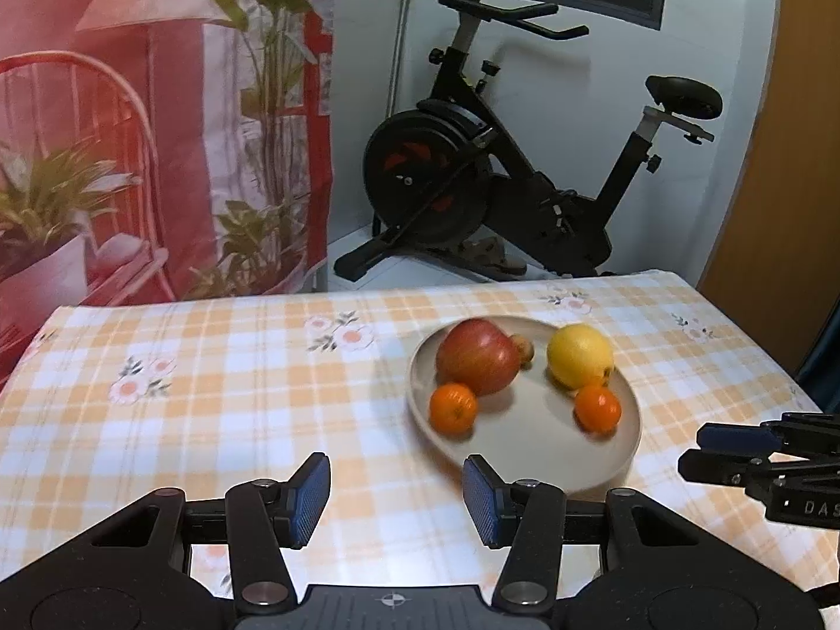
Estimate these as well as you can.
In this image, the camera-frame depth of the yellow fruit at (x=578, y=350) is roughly 343 mm.
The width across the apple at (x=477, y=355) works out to 63 mm.
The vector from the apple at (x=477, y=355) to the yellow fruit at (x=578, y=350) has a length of 93 mm.
